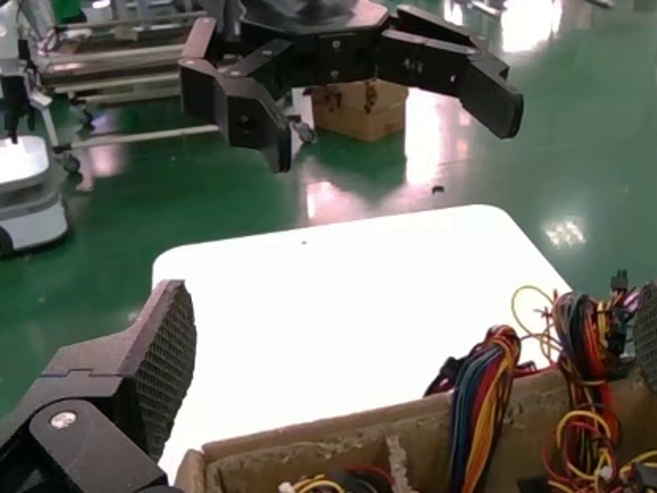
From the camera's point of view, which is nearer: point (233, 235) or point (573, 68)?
point (233, 235)
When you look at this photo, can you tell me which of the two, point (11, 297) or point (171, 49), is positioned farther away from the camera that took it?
point (171, 49)
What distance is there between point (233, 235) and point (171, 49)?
around 1.02 meters
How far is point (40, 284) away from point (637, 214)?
around 2.04 meters
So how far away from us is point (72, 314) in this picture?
around 2.13 meters
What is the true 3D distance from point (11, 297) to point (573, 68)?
around 3.03 meters
